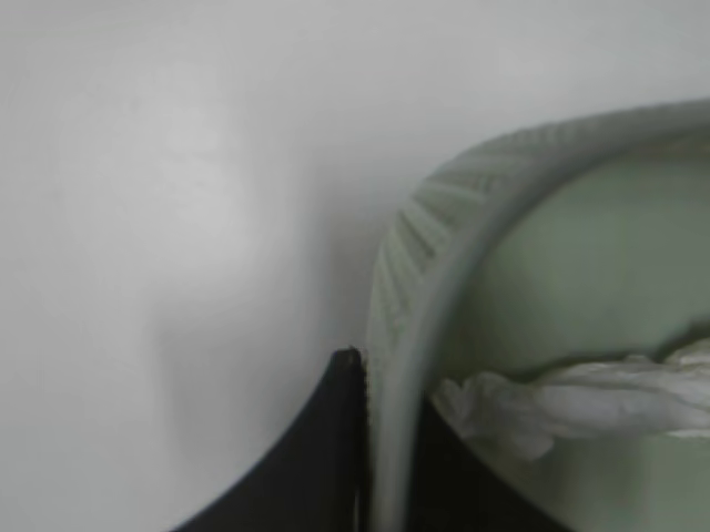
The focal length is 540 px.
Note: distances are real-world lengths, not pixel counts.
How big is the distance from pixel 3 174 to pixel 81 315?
0.167 feet

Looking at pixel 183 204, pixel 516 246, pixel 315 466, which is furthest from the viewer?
pixel 183 204

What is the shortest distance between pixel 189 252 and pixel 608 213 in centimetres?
13.2

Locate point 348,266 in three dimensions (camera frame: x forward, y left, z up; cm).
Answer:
(18.5, 0.3, -0.5)

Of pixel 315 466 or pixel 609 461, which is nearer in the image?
pixel 315 466

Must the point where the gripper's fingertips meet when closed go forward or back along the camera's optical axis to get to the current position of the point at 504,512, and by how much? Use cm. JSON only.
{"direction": "back", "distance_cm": 5.6}

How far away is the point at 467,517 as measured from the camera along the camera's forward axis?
0.06m

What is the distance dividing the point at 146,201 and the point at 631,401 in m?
0.16

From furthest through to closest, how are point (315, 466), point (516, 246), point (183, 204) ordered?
point (183, 204) → point (516, 246) → point (315, 466)

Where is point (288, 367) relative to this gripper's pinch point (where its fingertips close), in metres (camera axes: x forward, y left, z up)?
(0.068, 0.026, -0.008)

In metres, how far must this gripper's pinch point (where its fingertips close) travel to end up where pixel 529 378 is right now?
0.07

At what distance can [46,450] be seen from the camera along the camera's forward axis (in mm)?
186

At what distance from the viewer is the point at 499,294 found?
162 millimetres

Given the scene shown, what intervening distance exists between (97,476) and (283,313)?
0.09 metres

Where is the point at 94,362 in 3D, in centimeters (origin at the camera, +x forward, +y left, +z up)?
(18.4, 8.8, -3.8)

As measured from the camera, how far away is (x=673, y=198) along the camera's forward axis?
0.529 ft

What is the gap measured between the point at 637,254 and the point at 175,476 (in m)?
0.17

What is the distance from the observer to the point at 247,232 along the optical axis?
0.18m

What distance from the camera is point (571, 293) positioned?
16.5 cm

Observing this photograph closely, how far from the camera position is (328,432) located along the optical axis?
85 millimetres

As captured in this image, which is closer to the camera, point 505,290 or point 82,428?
point 505,290

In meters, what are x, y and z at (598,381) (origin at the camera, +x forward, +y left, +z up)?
(0.166, -0.073, -0.040)

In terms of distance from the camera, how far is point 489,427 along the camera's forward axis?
0.541 feet

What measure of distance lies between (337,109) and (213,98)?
0.04 meters

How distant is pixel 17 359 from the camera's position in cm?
18.2

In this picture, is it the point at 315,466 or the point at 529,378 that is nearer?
the point at 315,466

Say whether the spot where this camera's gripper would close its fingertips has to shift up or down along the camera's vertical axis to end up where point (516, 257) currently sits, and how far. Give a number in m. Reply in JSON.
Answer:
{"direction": "up", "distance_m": 0.030}
